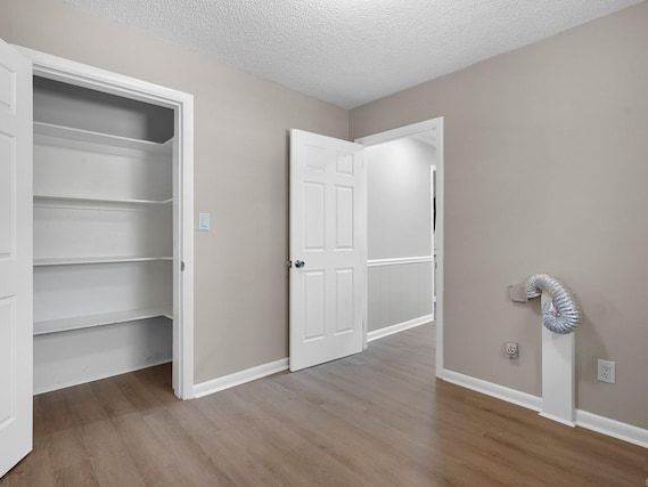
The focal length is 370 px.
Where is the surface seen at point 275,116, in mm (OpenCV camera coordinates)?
(-425, -1100, 3179)

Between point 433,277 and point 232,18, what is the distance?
13.5ft

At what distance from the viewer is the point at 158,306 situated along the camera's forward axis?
3307mm

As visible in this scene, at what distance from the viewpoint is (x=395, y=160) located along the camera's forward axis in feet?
15.3

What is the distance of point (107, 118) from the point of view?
10.00 ft

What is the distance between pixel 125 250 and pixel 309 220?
1596 mm

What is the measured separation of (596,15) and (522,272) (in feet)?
5.37

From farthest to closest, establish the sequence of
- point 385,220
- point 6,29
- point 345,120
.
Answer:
point 385,220 > point 345,120 > point 6,29

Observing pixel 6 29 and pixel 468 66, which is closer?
pixel 6 29

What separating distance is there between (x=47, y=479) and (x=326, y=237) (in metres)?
2.40

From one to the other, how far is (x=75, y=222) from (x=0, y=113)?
1.32 meters

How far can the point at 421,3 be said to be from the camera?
2.09m

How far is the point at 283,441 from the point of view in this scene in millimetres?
2067

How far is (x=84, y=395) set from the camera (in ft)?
8.83

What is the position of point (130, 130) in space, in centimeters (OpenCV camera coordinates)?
(-167, -98, 317)

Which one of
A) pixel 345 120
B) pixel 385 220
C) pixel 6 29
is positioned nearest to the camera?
pixel 6 29

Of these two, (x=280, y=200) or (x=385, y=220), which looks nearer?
(x=280, y=200)

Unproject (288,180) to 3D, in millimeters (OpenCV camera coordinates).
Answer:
(-316, -563, 3280)

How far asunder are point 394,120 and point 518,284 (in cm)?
179

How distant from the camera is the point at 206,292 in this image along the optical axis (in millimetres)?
2757

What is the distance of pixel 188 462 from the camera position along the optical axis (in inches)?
73.9

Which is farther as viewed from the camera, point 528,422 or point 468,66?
point 468,66

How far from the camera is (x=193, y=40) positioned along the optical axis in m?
2.51
